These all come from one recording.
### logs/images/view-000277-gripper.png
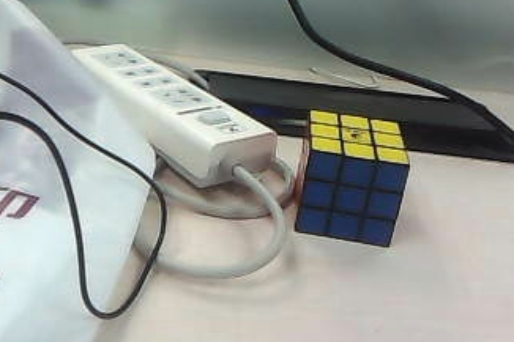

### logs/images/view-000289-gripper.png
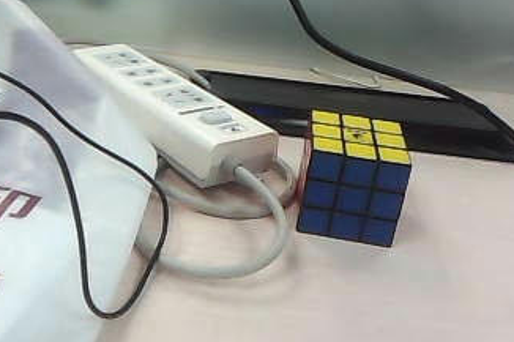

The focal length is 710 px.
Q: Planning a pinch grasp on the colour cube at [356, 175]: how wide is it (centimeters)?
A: Approximately 5.9cm.
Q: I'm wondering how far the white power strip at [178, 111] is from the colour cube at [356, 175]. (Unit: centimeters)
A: My estimate is 12.7cm.
